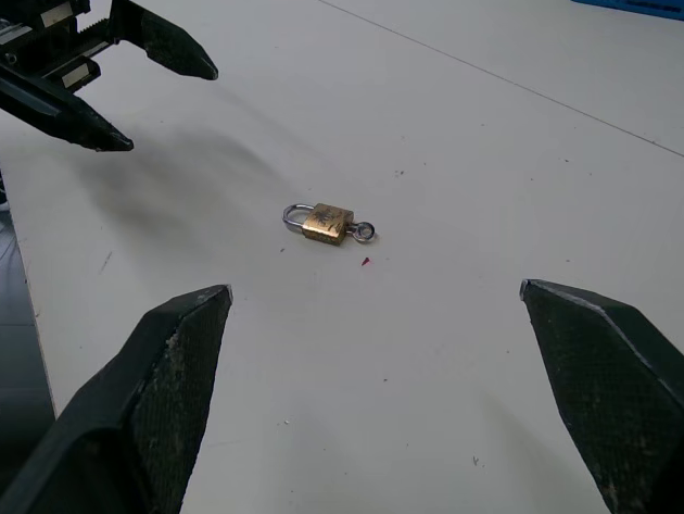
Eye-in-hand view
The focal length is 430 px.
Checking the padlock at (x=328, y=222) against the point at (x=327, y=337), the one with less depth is the point at (x=327, y=337).
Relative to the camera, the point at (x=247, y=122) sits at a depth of 34 cm.
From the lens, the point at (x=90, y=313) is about 22 cm away.
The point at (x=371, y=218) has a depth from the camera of 25 cm.
